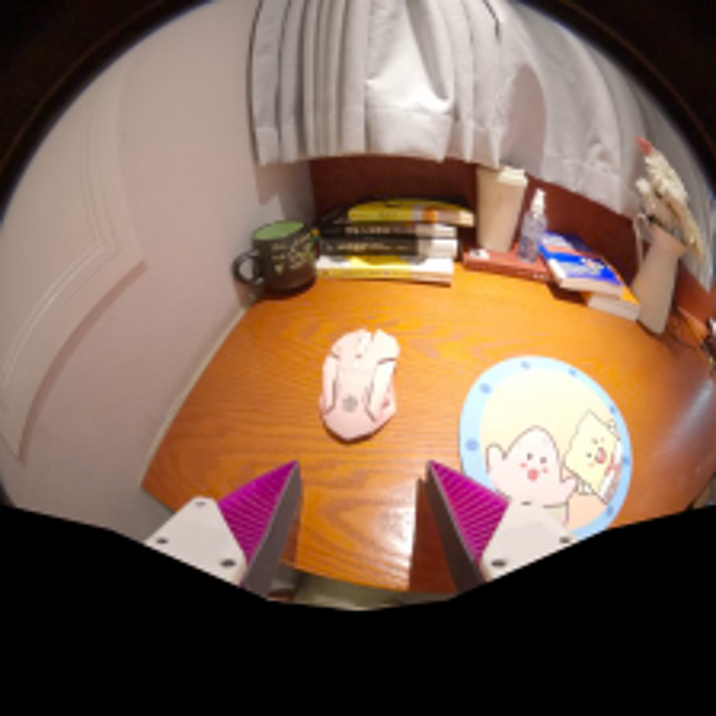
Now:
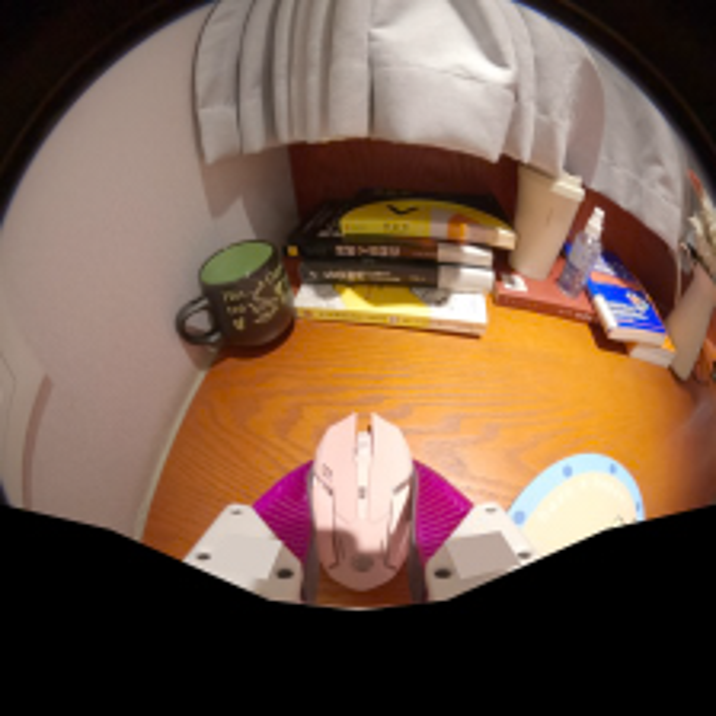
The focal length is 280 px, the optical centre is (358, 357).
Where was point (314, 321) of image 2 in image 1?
[329, 279]
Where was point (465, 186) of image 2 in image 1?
[442, 190]
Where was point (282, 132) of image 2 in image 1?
[311, 149]
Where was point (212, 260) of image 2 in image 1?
[260, 229]
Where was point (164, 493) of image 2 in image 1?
[202, 386]
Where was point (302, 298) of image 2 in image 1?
[321, 263]
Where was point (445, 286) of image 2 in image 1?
[423, 252]
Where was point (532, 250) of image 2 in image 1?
[491, 229]
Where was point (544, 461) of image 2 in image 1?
[503, 357]
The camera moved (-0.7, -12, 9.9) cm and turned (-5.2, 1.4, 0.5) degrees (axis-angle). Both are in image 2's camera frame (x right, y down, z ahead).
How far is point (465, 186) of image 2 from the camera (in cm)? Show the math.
Same point in image 1: (442, 190)
Lens distortion: too large to triangulate
Depth by eye ~ 34.9 cm
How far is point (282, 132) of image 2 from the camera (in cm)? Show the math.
Same point in image 1: (311, 149)
Lens distortion: too large to triangulate
Depth by eye ~ 19.6 cm
